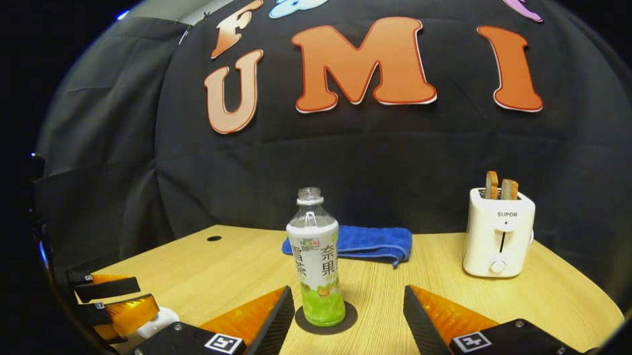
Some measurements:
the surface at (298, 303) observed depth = 287 millimetres
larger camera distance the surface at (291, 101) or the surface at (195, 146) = The surface at (195, 146)
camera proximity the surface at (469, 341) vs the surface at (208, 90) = The surface at (469, 341)
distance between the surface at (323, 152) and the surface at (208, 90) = 557 millimetres
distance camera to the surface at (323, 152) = 555 millimetres
